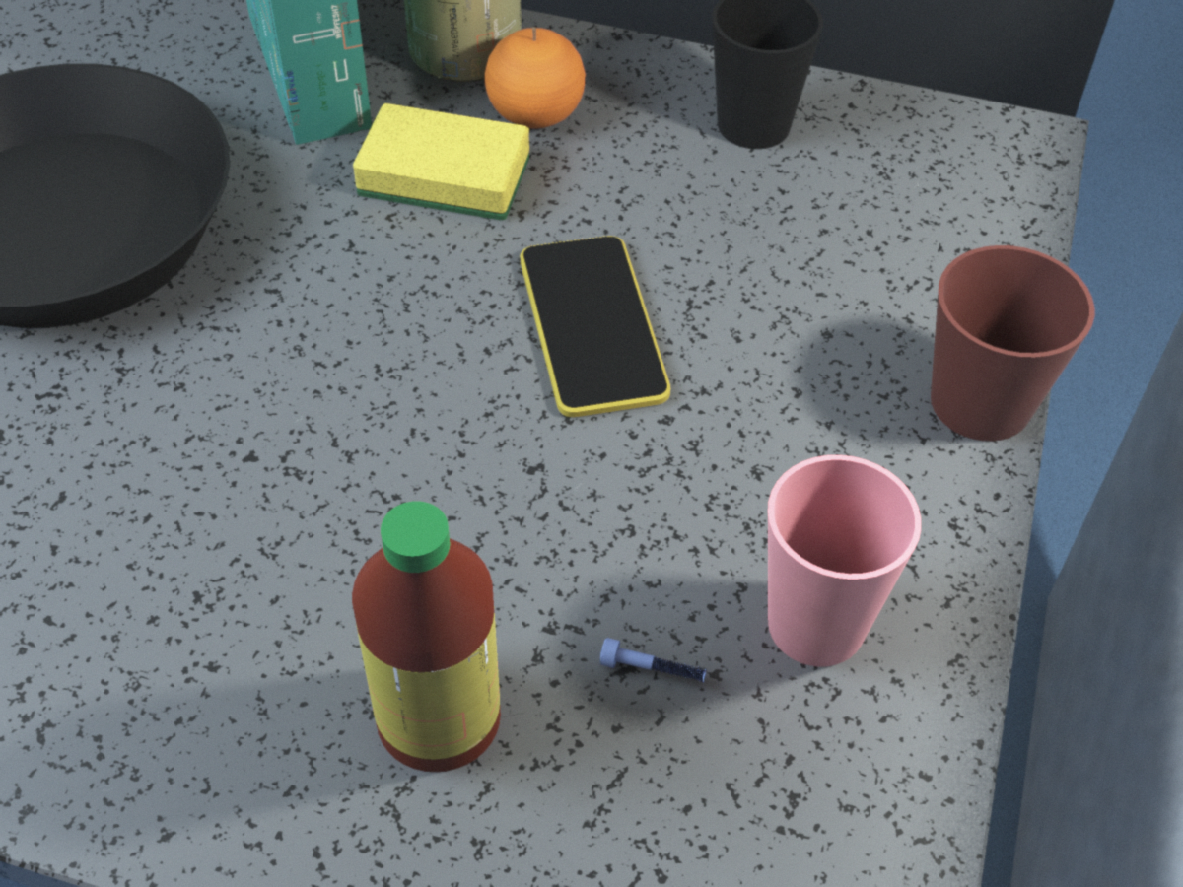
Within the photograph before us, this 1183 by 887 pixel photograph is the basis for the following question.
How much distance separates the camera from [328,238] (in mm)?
1026

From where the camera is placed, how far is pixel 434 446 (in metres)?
0.914

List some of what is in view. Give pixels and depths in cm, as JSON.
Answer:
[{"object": "bottle", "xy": [428, 642], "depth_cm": 68.4}, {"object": "sponge", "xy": [443, 162], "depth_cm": 103.3}]

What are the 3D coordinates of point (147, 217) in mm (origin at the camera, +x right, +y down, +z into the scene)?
(-305, -155, 1030)

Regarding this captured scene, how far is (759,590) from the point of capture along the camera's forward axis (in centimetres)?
85.3

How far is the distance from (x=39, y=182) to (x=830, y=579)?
0.643 metres

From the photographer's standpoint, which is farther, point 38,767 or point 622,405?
point 622,405

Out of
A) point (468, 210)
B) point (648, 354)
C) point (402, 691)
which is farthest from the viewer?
point (468, 210)

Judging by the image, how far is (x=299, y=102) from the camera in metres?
1.058

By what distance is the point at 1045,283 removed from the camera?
2.962 feet

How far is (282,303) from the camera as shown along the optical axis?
0.987m

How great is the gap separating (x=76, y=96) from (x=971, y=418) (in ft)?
2.178

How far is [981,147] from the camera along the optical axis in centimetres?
109.8

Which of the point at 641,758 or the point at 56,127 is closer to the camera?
the point at 641,758

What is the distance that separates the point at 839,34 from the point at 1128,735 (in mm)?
664

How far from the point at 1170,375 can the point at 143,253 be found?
81.0cm

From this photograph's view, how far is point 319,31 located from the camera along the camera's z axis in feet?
3.346

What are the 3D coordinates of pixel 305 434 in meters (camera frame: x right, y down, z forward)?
(-0.175, -0.006, 0.919)
